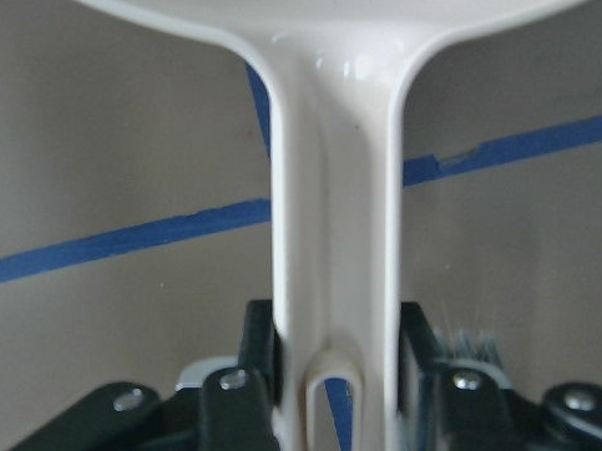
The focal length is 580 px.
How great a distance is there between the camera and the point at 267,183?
20.5cm

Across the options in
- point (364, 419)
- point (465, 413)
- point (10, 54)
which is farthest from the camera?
point (10, 54)

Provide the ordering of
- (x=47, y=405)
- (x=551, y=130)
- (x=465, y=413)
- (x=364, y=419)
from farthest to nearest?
(x=47, y=405)
(x=551, y=130)
(x=364, y=419)
(x=465, y=413)

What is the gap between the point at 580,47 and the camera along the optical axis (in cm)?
19.7

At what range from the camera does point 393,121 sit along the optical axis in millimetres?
139

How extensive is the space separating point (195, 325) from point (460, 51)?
138 mm

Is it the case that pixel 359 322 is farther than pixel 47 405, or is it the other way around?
pixel 47 405

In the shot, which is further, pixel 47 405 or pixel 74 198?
pixel 47 405

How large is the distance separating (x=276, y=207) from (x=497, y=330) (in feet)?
0.417

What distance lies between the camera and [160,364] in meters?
0.224

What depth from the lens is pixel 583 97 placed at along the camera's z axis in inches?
7.98

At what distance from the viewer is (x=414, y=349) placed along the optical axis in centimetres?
12.7

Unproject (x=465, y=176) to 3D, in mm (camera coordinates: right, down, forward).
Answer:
(59, -18, 208)

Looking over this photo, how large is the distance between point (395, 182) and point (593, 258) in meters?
0.121

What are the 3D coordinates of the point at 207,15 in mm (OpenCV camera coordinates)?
(-23, -52, 141)

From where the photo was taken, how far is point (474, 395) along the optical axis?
0.331 ft

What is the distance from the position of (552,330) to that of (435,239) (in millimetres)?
63

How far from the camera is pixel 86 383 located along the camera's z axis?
225 millimetres

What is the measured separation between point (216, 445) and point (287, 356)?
5.4 centimetres

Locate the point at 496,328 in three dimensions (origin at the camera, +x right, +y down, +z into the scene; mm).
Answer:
(76, 40, 228)

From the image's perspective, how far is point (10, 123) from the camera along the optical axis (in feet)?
0.631

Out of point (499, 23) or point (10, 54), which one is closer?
point (499, 23)

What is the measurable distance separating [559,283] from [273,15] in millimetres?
152
